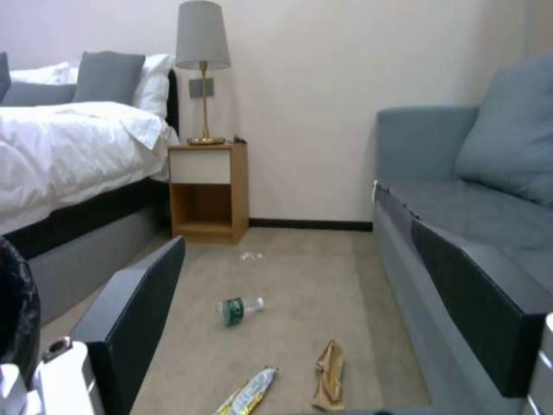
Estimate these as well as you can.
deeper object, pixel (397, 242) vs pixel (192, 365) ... pixel (397, 242)
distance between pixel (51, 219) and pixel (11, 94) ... 117 cm
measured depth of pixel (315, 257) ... 148 cm
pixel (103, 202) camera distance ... 126 cm
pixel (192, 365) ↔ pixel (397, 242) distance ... 71 cm
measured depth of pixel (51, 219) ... 100 cm
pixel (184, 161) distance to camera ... 162 cm
